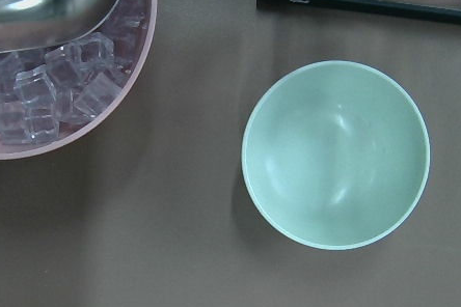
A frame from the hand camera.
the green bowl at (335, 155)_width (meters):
0.136
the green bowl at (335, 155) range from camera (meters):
0.392
